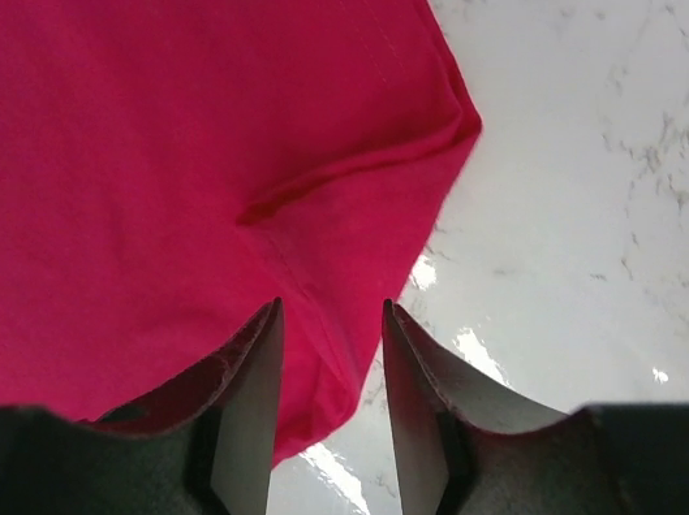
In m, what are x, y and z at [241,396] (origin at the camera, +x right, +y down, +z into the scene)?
(-0.017, 0.023, 0.085)

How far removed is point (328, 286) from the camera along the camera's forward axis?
0.184m

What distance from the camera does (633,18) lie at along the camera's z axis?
17.9 centimetres

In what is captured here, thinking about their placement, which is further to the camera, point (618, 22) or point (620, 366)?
point (620, 366)

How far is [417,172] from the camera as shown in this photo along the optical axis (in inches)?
6.83

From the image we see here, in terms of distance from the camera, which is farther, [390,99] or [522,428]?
[390,99]

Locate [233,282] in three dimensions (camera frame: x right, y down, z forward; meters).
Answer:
(-0.041, 0.009, 0.188)

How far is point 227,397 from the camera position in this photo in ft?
0.269

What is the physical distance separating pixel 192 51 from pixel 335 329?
10.6 centimetres

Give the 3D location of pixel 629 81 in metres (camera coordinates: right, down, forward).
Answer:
(0.106, -0.066, 0.188)

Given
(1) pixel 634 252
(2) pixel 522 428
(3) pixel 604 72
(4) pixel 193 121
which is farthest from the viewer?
(1) pixel 634 252

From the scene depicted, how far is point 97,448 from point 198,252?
0.144 m

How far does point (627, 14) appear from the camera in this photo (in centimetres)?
17.8

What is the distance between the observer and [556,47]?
0.584ft

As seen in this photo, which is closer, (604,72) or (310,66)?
(310,66)

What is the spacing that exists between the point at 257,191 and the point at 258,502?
104 millimetres

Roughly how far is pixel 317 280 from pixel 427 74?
3.16 inches

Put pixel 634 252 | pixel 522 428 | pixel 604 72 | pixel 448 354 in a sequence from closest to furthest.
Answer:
pixel 522 428 < pixel 448 354 < pixel 604 72 < pixel 634 252

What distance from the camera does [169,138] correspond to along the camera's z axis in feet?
0.541

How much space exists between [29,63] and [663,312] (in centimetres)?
26.9

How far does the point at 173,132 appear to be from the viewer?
0.539 feet

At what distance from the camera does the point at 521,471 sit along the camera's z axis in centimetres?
4.7

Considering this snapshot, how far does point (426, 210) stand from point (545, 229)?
5.7cm
